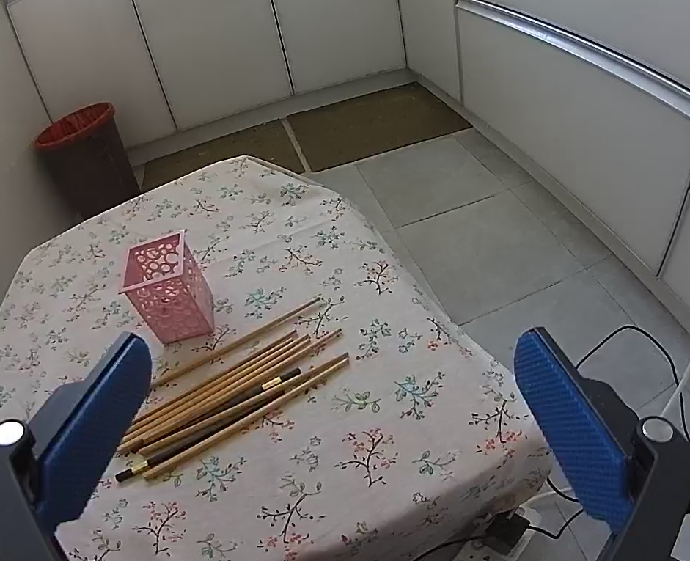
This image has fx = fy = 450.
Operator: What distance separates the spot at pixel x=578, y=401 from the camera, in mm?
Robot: 83
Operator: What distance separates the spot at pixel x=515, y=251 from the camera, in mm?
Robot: 855
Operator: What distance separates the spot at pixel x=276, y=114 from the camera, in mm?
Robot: 1402
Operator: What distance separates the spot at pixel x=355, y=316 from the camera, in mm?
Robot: 488
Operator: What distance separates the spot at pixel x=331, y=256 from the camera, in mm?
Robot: 559
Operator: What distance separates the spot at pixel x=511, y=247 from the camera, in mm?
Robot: 863
